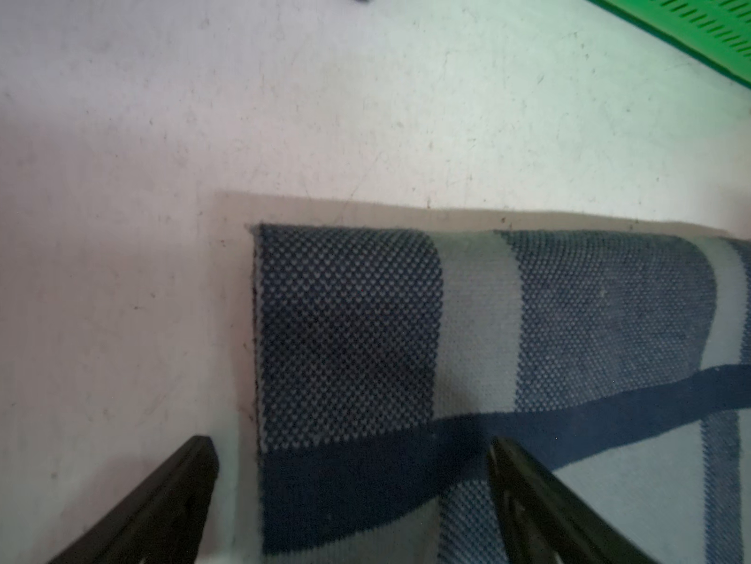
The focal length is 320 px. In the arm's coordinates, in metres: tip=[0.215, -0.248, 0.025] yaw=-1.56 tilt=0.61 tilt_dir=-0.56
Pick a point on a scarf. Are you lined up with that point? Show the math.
Scarf: at (580, 317)
Spot straight below the gripper: (348, 455)
Offset right in the picture ≈ 0.079 m
Offset up in the picture ≈ 0.037 m
Picture right, in the arm's axes = (cos(yaw), sin(yaw)) = (cos(-1.56), sin(-1.56)) = (0.011, -1.000)
Picture up, in the arm's axes = (-sin(yaw), cos(yaw)) = (1.000, 0.011)
Move = offset right · picture right + offset up · picture up = 0.079 · (0.011, -1.000) + 0.037 · (1.000, 0.011) = (0.038, -0.079) m
New position = tip + move = (0.215, -0.248) + (0.038, -0.079) = (0.253, -0.327) m
Distance to move = √(0.038² + (-0.079)²) = 0.088 m
Lined up (within 0.02 m)? 0.088 ≥ 0.02, so no
